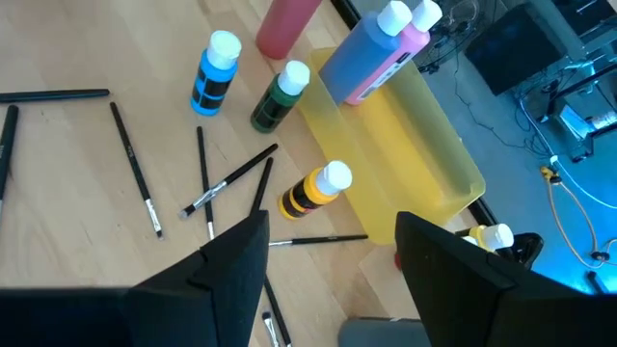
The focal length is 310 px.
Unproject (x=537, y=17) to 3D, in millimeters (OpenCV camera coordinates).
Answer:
(1630, -1084, 2195)

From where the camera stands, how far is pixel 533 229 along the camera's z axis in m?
2.081

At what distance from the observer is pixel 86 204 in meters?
0.265

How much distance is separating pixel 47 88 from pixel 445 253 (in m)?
0.355

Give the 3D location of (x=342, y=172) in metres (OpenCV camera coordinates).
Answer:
(0.032, 0.001, 0.278)

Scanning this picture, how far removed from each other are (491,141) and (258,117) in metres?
2.331

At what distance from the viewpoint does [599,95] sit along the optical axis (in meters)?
3.181

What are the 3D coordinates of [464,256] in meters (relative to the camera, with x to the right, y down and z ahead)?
(0.036, 0.020, 0.071)

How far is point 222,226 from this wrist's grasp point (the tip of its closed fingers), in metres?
0.227

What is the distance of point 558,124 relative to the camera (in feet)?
9.045

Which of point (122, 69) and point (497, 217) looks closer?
point (122, 69)

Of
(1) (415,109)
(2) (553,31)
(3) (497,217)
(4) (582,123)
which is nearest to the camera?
(1) (415,109)

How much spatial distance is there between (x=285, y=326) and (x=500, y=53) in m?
2.759

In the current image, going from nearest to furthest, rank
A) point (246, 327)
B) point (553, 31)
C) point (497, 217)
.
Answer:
point (246, 327), point (497, 217), point (553, 31)

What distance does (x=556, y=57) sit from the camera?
2161 millimetres

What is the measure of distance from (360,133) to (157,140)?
0.870 feet

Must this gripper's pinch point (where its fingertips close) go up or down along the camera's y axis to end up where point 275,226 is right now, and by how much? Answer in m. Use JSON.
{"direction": "down", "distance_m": 0.042}

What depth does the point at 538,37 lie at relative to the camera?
7.169ft

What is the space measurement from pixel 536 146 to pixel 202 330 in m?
3.103

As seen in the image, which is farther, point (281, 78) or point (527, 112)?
point (527, 112)

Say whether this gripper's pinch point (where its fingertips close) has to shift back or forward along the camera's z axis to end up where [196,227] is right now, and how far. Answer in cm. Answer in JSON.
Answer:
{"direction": "forward", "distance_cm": 19.1}

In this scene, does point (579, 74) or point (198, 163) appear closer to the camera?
point (198, 163)

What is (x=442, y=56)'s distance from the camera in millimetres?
1637

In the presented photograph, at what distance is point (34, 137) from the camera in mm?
265

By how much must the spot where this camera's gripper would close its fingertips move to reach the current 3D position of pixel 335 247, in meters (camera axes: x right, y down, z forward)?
(0.023, 0.070, 0.254)

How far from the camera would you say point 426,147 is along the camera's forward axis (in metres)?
0.487

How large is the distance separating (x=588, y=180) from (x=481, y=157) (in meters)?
1.434
